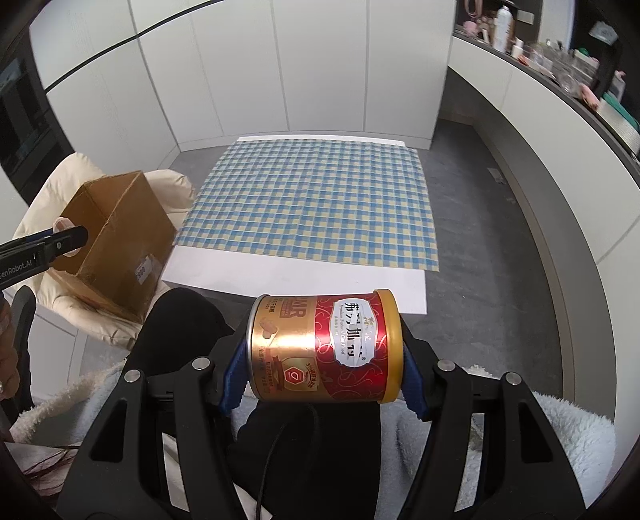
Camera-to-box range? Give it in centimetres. 36.4
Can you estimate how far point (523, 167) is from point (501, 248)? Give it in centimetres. 62.2
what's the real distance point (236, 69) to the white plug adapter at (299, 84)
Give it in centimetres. Not in this picture.
